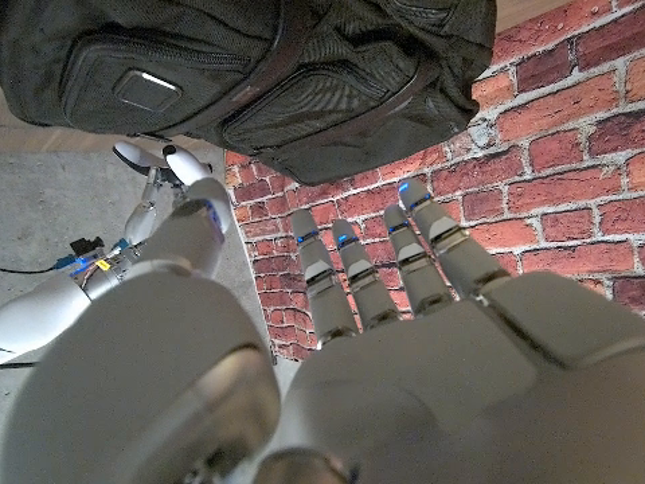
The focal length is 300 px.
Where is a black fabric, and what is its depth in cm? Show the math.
Location: (320, 85)
Endpoints: (4, 92), (469, 92)
Size in the image = 469 - 4 = 465 px
Actual size ~ 42.8 cm
Distance from the camera = focal length * actual size / size in the image = 300 * 42.8 / 465 = 27.6 cm
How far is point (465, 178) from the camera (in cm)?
68.3
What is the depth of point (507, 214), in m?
0.65
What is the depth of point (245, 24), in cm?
17.3
